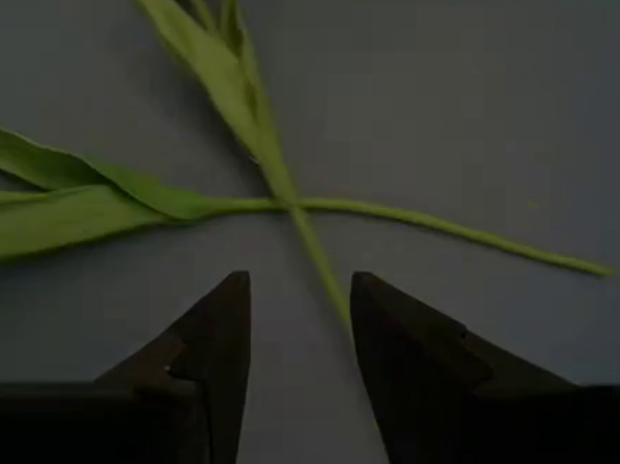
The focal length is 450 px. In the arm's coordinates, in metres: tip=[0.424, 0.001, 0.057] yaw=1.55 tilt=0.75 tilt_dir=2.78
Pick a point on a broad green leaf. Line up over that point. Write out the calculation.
Broad green leaf: at (2, 229)
Spot straight below the gripper: (247, 321)
Error right in the image ≈ -0.078 m
Error up in the image ≈ 0.022 m
Image right, in the arm's axes = (cos(yaw), sin(yaw)) = (cos(1.55), sin(1.55)) = (0.021, 1.000)
Image up, in the arm's axes = (-sin(yaw), cos(yaw)) = (-1.000, 0.021)
Move = error right × image right + error up × image up = -0.078 × (0.021, 1.000) + 0.022 × (-1.000, 0.021) = (-0.024, -0.078) m
Goal = tip + move = (0.424, 0.001) + (-0.024, -0.078) = (0.400, -0.077) m
Length of the move = √((-0.024)² + (-0.078)²) = 0.082 m
Lined up to begin with (within 0.02 m)? 0.082 ≥ 0.02, so no
